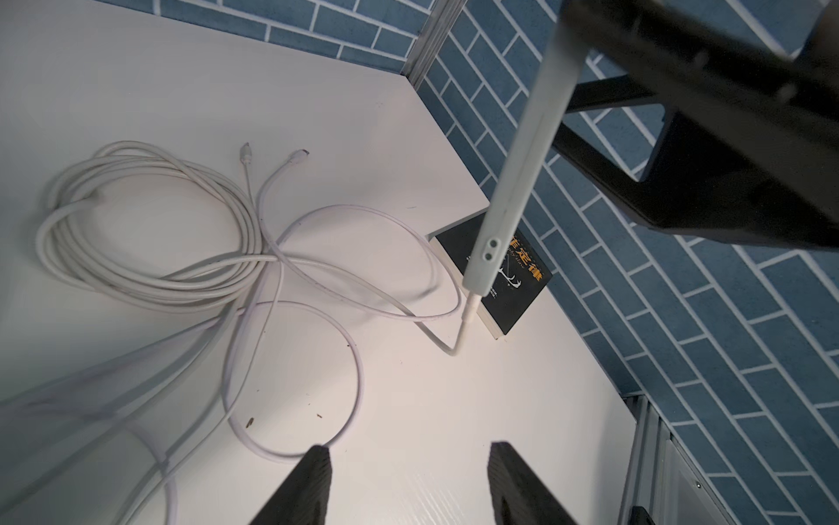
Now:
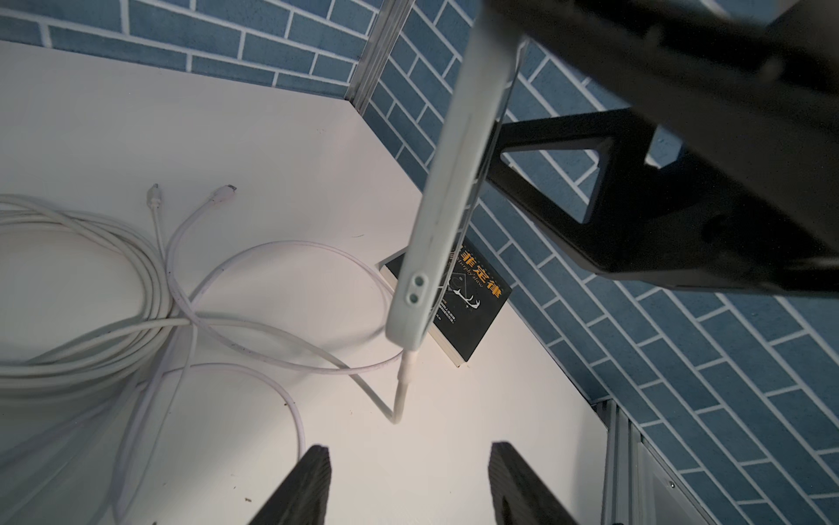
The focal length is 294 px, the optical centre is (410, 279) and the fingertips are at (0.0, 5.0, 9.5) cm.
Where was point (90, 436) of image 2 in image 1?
[207, 343]
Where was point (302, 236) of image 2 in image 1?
[363, 201]
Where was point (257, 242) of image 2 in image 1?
[327, 203]
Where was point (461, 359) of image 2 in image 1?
[500, 332]
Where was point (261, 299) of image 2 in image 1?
[333, 252]
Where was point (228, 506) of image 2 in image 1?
[304, 419]
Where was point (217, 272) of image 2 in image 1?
[296, 225]
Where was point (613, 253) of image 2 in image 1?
[665, 211]
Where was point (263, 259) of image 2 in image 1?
[332, 218]
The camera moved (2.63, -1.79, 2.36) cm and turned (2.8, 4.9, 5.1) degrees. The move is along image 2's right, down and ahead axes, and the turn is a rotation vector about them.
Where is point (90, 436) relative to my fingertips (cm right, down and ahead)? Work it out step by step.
In image 1: (207, 343)
Lens distortion: small
Corrected for the turn = (207, 343) rotated by (-2.8, -4.9, -5.1) degrees = (172, 384)
Parallax in x = 172 - 90 = 82 px
Pixels from centre = 172 - 410 = -238 px
Depth = (focal length * move right - pixels from centre * move ahead) / parallax = (294 * 2.63 - (-238) * 2.36) / 82 = (773.22 - (-561.68)) / 82 = 1334.9 / 82 = 16.3 cm
Right of the camera ~ -17.9 cm
Down from the camera ~ 8.2 cm
Offset = (right, down, depth) - fingertips = (-17.9, 8.2, 16.3) - (0.0, 5.0, 9.5) = (-17.9, 3.2, 6.8) cm
Between the fingers? no
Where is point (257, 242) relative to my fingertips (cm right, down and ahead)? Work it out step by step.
In image 1: (327, 203)
Lens distortion: small
Corrected for the turn = (327, 203) rotated by (-2.8, -4.9, -5.1) degrees = (294, 225)
Parallax in x = 294 - 257 = 37 px
Pixels from centre = 294 - 410 = -116 px
Depth = (focal length * move right - pixels from centre * move ahead) / parallax = (294 * 2.63 - (-116) * 2.36) / 37 = (773.22 - (-273.76)) / 37 = 1046.98 / 37 = 28.3 cm
Right of the camera ~ -14.7 cm
Down from the camera ~ -3.4 cm
Offset = (right, down, depth) - fingertips = (-14.7, -3.4, 28.3) - (0.0, 5.0, 9.5) = (-14.7, -8.4, 18.8) cm
Between the fingers? no
